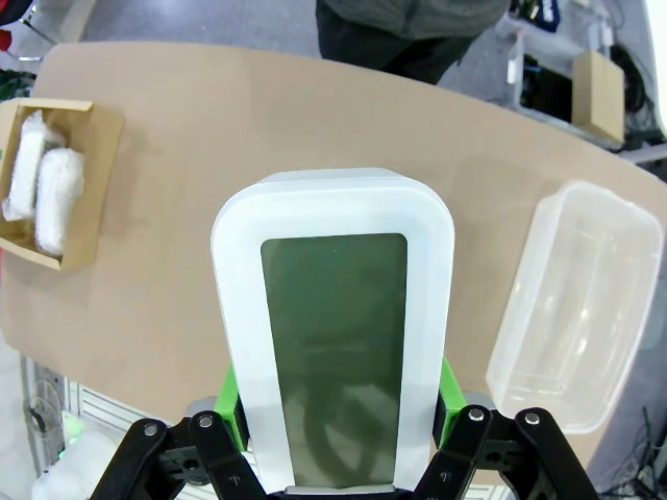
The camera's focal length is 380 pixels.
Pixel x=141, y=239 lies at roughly 0.521 m from the camera.
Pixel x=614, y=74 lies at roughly 1.103 m from the camera.
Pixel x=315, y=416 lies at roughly 0.113 m from the camera.
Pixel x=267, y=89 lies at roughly 0.497 m from the camera.
